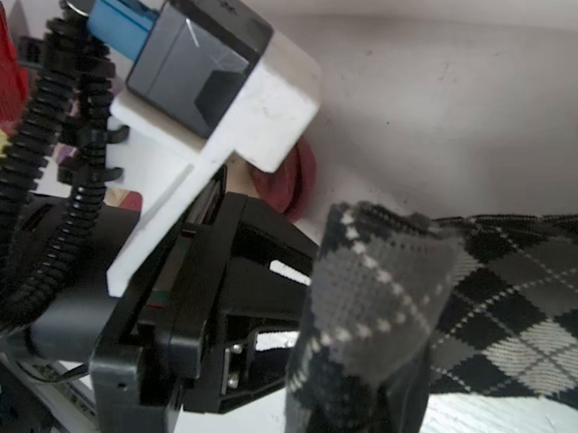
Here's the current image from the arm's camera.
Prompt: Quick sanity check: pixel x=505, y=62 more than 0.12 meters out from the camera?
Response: Yes

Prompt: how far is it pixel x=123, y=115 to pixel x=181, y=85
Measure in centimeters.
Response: 1.7 centimeters

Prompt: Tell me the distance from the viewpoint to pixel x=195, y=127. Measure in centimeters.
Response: 11.0 centimeters

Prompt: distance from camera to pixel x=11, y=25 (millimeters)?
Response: 513 millimeters

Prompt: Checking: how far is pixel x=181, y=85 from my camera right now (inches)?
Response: 4.1 inches

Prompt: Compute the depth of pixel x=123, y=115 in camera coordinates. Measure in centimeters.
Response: 10.8 centimeters

